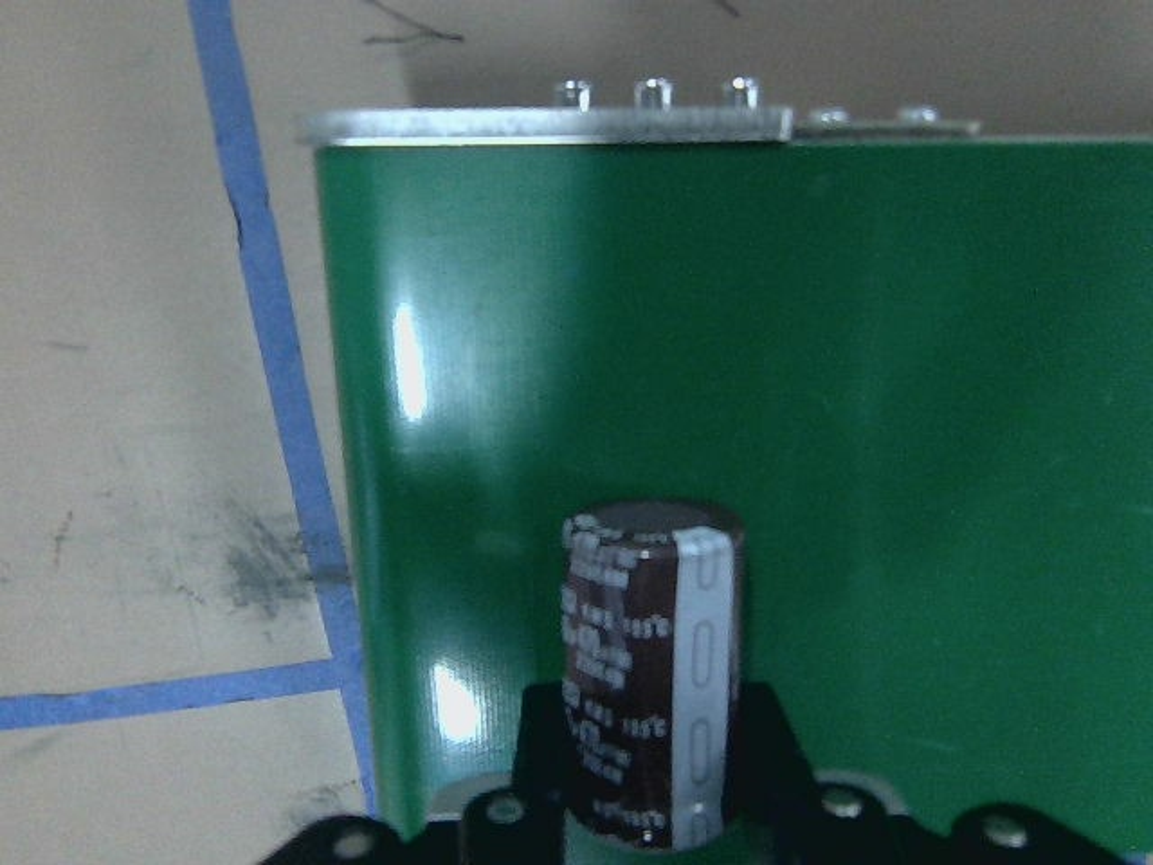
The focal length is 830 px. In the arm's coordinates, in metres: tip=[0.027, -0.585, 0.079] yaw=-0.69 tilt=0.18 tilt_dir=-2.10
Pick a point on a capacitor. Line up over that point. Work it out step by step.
Capacitor: pixel (649, 676)
Going straight down, the gripper lands at: (645, 734)
Gap right in the picture: about -0.002 m
Gap up in the picture: about 0.027 m
Picture right, in the arm's axes = (cos(yaw), sin(yaw)) = (cos(-0.69), sin(-0.69)) = (0.771, -0.637)
Picture up, in the arm's axes = (-sin(yaw), cos(yaw)) = (0.637, 0.771)
Move = gap right * picture right + gap up * picture up = -0.002 * (0.771, -0.637) + 0.027 * (0.637, 0.771) = (0.016, 0.022) m
New position = tip + move = (0.027, -0.585) + (0.016, 0.022) = (0.043, -0.563) m
Distance to move = sqrt(0.016^2 + 0.022^2) = 0.027 m
Already lined up (within 0.02 m)? 0.027 >= 0.02, so no
